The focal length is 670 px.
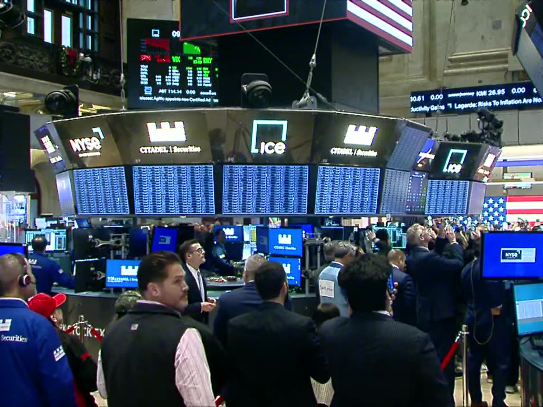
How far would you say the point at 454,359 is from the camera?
630 centimetres

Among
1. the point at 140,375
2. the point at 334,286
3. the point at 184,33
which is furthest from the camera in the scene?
the point at 184,33

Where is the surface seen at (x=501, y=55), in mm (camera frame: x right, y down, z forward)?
(6184, -3994, 17981)

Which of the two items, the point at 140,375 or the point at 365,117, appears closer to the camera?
the point at 140,375

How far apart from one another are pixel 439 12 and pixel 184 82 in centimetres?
957

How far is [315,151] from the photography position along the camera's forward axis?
8506mm

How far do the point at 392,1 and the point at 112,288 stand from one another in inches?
236

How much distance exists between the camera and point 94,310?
7.77 meters

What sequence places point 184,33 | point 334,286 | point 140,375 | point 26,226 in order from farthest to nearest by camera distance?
point 26,226 → point 184,33 → point 334,286 → point 140,375

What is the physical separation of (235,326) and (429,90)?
52.0 feet

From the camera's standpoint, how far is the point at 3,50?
15.5m

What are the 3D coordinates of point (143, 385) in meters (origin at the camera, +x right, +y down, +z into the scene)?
(-0.51, 0.73, 2.67)

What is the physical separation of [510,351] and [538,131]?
11.4 metres

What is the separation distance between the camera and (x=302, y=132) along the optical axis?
27.4 feet

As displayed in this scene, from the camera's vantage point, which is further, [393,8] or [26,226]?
[26,226]

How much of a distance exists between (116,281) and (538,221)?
42.9 feet

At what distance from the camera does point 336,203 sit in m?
8.94

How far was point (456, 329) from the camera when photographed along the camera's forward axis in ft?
21.6

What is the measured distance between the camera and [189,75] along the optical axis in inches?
489

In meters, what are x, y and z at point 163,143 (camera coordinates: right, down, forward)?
(-1.38, -0.77, 8.50)

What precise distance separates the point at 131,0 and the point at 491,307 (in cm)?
1740

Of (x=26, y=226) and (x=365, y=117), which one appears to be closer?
(x=365, y=117)

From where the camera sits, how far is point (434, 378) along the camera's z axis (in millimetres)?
2662
